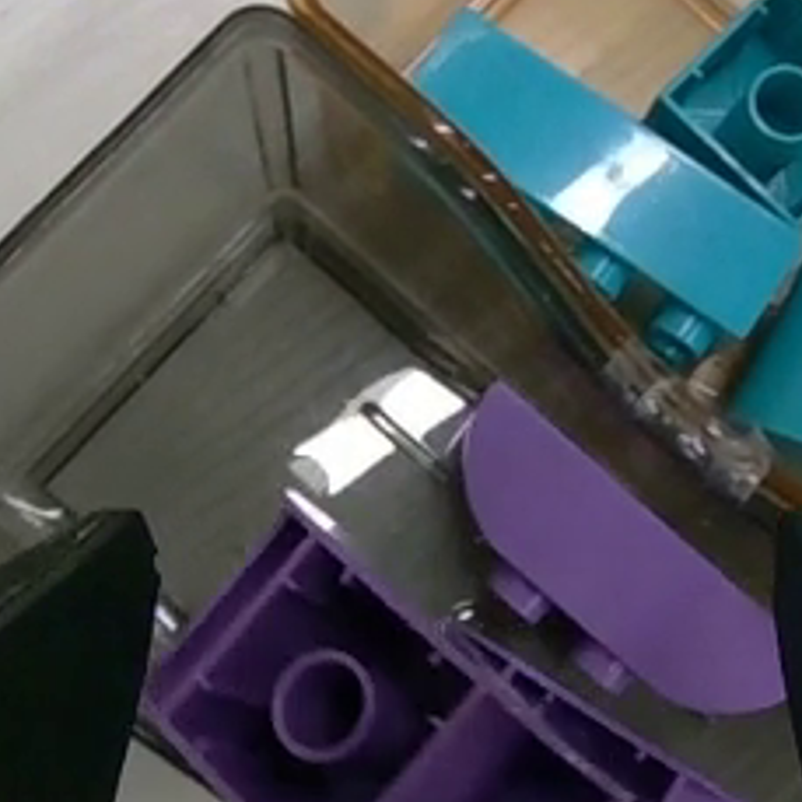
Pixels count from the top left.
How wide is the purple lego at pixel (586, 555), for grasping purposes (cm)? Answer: I'd put it at 2.0cm.
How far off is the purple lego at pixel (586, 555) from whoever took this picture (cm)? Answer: Roughly 19.6cm.
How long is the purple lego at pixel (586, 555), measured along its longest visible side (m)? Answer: 0.055m, roughly.
